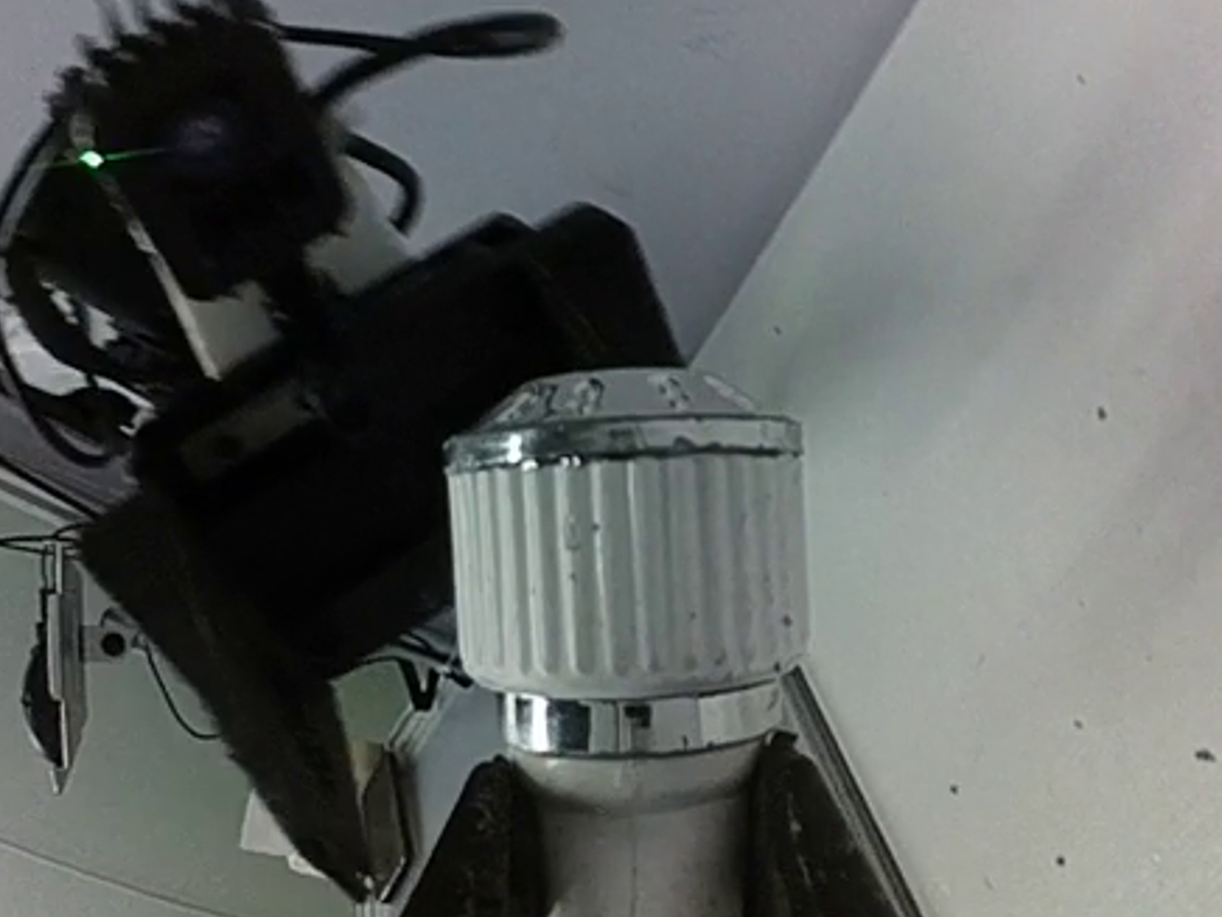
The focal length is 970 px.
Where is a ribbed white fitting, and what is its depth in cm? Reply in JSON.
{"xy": [632, 567], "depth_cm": 8.1}
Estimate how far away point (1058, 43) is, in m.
0.482
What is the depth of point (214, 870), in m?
1.388
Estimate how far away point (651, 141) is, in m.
0.680
